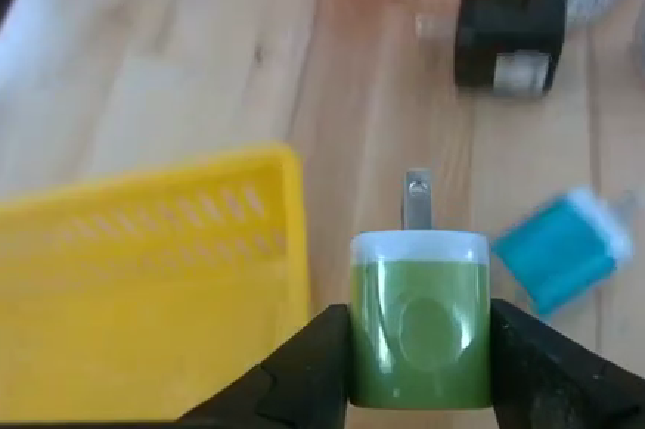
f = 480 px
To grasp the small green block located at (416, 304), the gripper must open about 0.027 m.
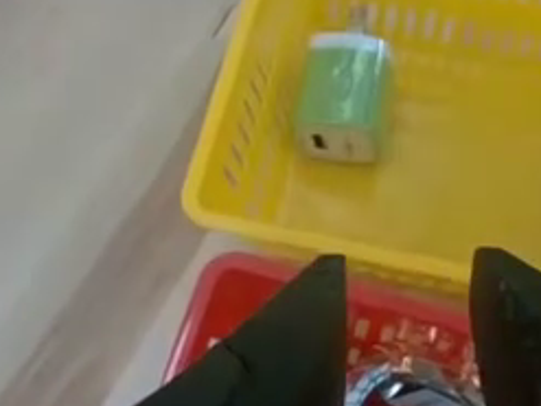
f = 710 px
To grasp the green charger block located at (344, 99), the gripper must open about 0.027 m.
